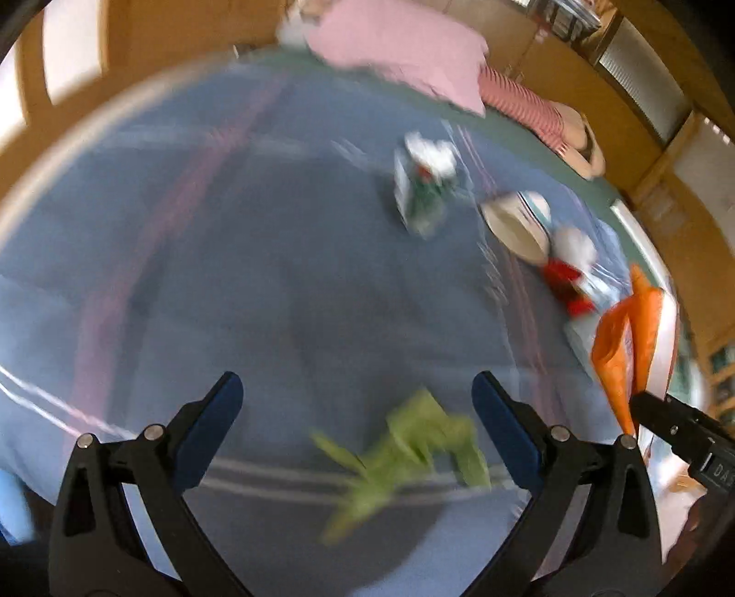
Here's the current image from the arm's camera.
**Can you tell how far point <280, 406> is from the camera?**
15.4 cm

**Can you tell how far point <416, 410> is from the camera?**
17.3 cm

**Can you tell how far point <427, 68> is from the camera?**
51.3 cm

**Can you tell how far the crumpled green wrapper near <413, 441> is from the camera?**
16.1 cm

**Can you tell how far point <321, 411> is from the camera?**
15.9 cm

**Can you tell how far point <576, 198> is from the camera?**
51.7 cm

